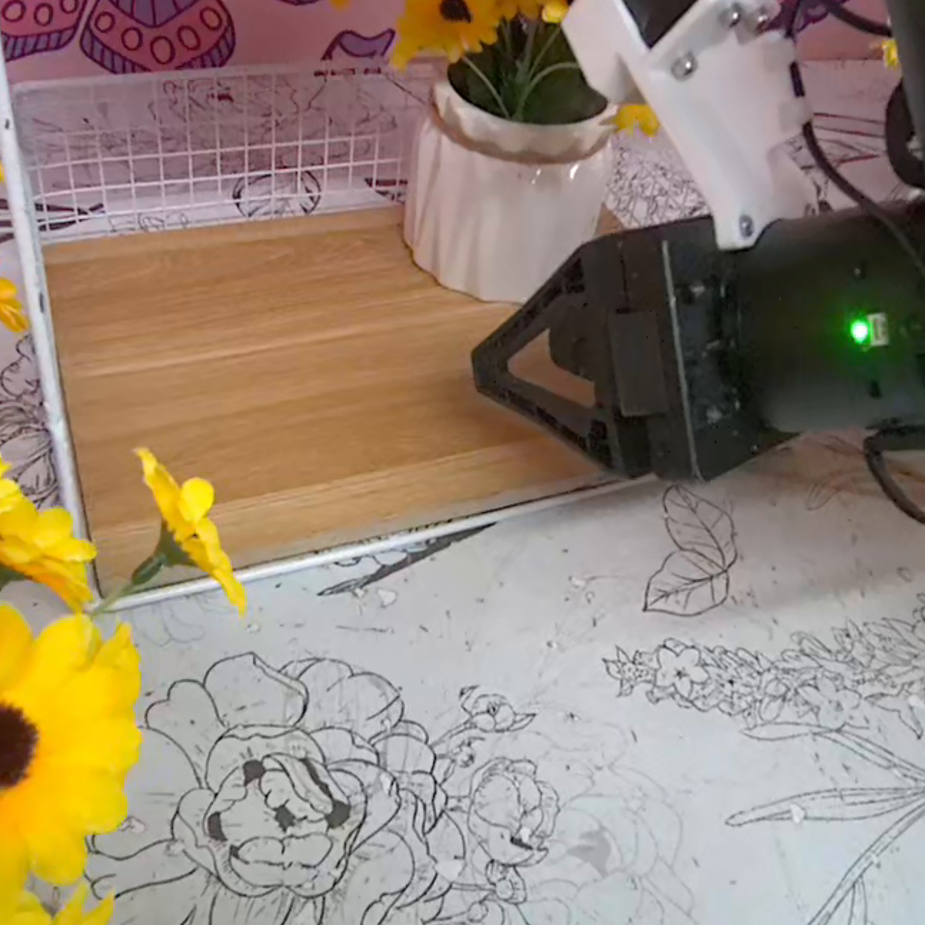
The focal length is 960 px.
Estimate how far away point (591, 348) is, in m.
0.285
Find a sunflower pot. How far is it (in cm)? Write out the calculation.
Location: (505, 186)
Edges: (410, 179), (601, 214)
Span in the image = √((601 − 410)² + (214 − 179)²) = 194 px
True span ≈ 8.7 cm
Distance = focal length × true span / span in the image = 960 × 8.7 / 194 = 43.1 cm
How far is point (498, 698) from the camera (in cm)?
31.6
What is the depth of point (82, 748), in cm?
13.9
